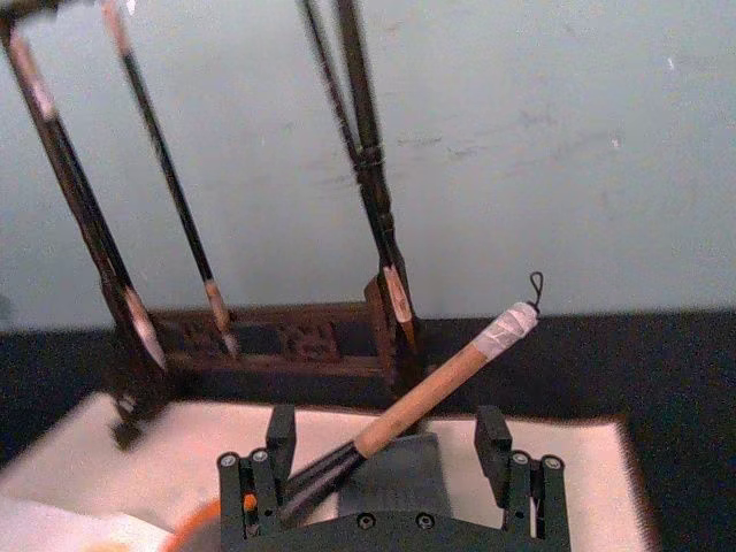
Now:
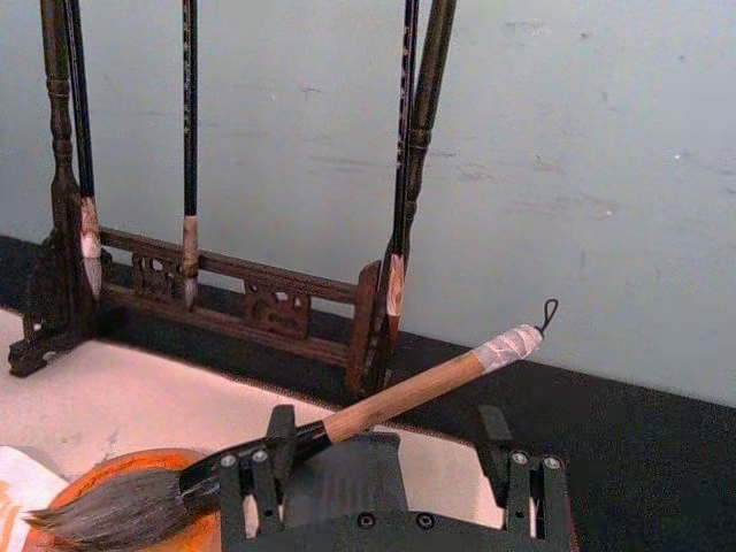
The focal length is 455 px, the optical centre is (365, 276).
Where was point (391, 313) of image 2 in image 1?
[401, 320]
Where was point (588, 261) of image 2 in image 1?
[611, 200]
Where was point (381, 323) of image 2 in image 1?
[395, 333]
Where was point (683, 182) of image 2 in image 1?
[688, 87]
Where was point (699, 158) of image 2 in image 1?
[698, 56]
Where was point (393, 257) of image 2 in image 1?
[385, 269]
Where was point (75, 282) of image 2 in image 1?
[143, 359]
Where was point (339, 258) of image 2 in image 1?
[369, 267]
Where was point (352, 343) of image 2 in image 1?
[380, 354]
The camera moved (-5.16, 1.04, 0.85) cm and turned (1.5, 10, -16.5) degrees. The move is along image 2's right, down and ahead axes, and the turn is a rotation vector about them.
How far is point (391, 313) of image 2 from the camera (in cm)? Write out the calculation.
Match in image 1: (401, 320)
Lens distortion: small
Corrected for the turn = (401, 320) rotated by (-1.5, -10, 16.5) degrees = (307, 329)
Disparity in x = 307 - 391 = -84 px
Pixels from centre = 307 - 365 = -58 px
Depth = (focal length * move right - pixels from centre * move ahead) / disparity = (455 * (-5.16) - (-58) * 0.85) / (-84) = (-2347.8 - (-49.3)) / (-84) = -2298.5 / (-84) = 27.4 cm
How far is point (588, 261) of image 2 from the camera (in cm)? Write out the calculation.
Match in image 1: (611, 200)
Lens distortion: small
Corrected for the turn = (611, 200) rotated by (-1.5, -10, 16.5) degrees = (525, 274)
Disparity in x = 525 - 588 = -63 px
Pixels from centre = 525 - 365 = 160 px
Depth = (focal length * move right - pixels from centre * move ahead) / disparity = (455 * (-5.16) - 160 * 0.85) / (-63) = (-2347.8 - 136) / (-63) = -2483.8 / (-63) = 39.4 cm
